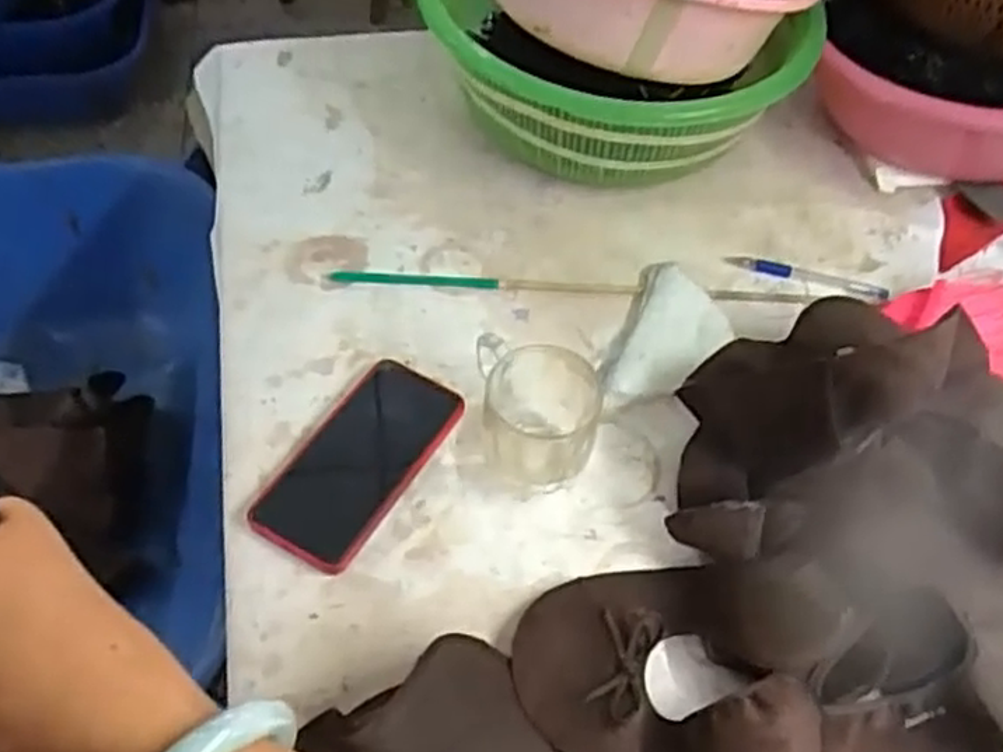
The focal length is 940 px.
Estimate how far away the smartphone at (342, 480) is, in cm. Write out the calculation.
Edges: (423, 375), (288, 552)
Actual size across the view ≈ 15.3 cm
Size in pixels = √((423 − 288)² + (552 − 375)²) = 223 px
Depth = focal length × actual size ÷ size in pixels = 940 × 15.3 ÷ 223 = 64.5 cm
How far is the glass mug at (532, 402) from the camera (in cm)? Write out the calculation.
Edges: (539, 343), (540, 491)
Actual size across the view ≈ 10.1 cm
Size in pixels = √((540 − 539)² + (491 − 343)²) = 148 px
Depth = focal length × actual size ÷ size in pixels = 940 × 10.1 ÷ 148 = 64.1 cm
